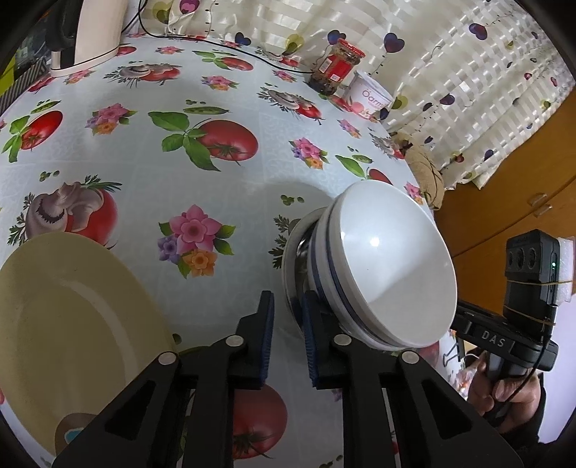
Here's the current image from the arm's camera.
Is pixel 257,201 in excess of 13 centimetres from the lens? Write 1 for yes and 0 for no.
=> 1
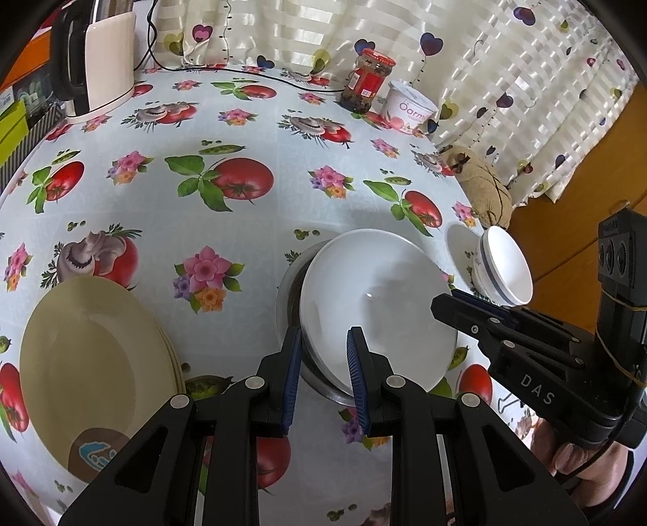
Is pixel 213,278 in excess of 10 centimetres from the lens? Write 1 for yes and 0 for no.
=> 1
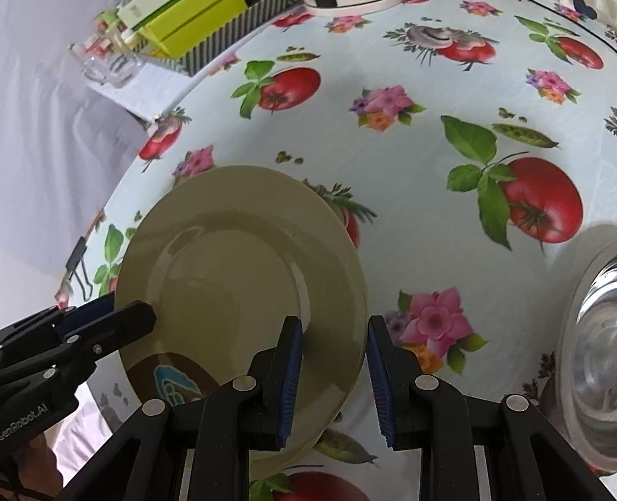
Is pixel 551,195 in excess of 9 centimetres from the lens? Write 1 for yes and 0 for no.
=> 1
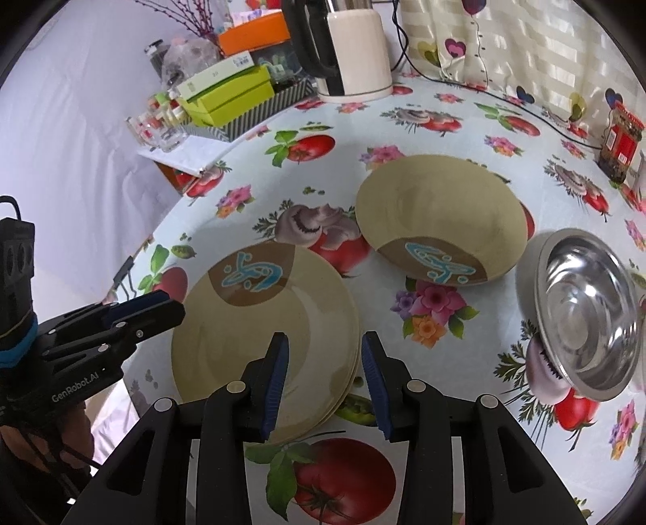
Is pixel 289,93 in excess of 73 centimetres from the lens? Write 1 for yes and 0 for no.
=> 0
